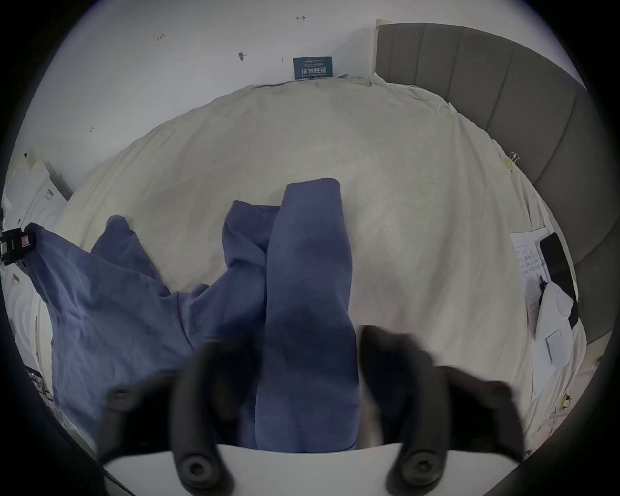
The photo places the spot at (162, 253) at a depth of 15.1 centimetres.
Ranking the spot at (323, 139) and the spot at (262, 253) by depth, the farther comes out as the spot at (323, 139).
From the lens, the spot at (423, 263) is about 12.5 centimetres away.
